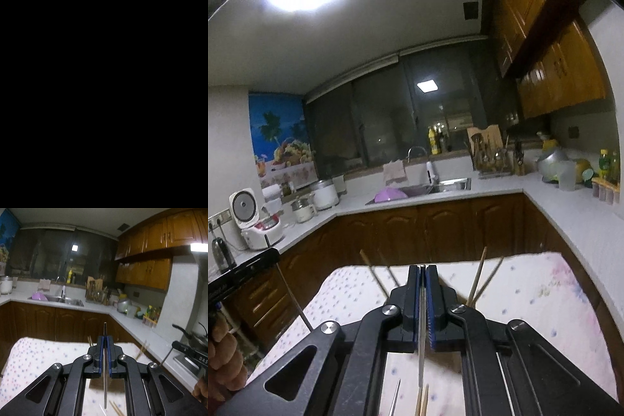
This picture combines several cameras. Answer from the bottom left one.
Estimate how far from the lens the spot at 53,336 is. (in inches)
I'd say 48.4in.
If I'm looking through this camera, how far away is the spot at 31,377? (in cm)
It's 24.3cm away.
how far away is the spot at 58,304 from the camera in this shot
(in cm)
115.5cm.
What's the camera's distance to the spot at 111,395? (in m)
Close to 0.287m.
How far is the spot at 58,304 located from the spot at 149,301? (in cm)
I get 128.7cm.
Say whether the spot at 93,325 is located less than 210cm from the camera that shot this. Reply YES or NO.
YES.
